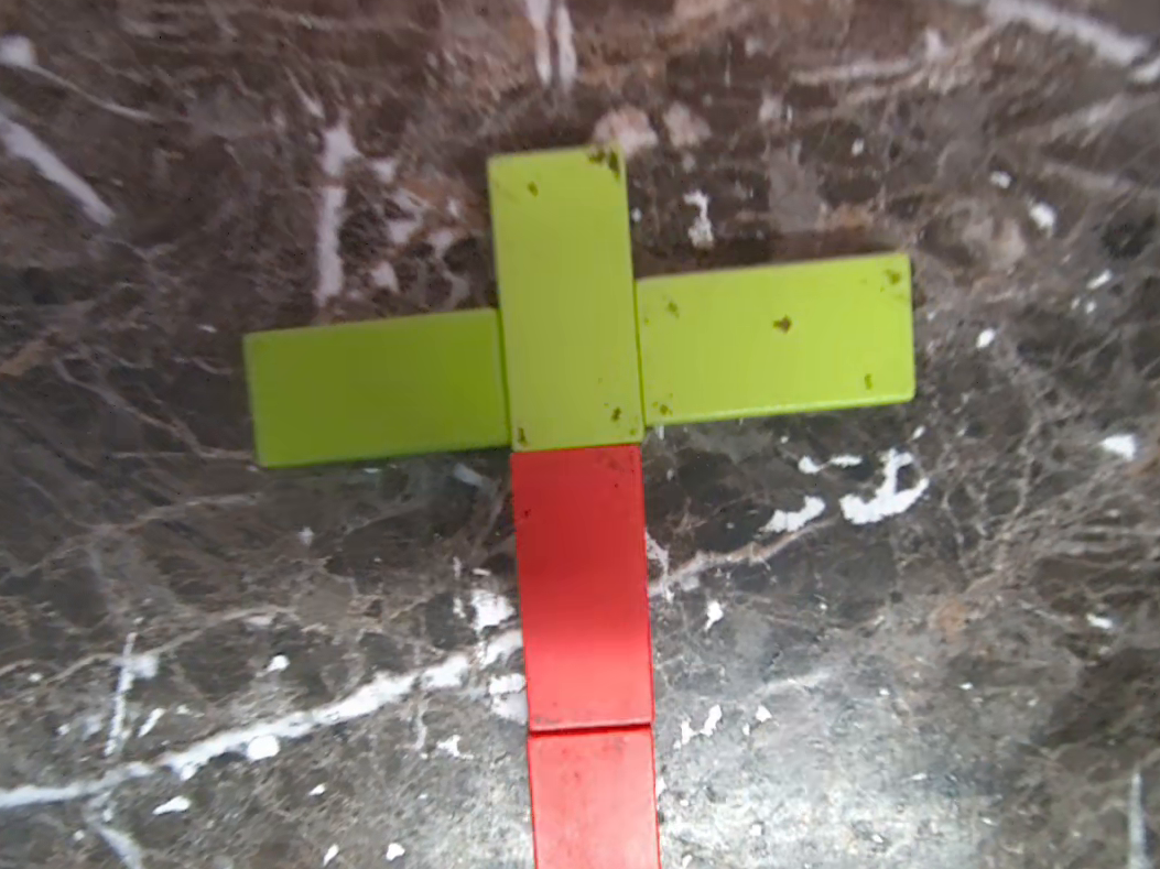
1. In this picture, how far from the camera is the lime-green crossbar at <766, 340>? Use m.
0.162 m.
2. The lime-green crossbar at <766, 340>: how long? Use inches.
2.3 in.
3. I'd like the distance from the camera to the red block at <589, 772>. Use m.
0.172 m.
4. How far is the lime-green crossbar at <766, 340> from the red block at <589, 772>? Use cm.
10.0 cm.
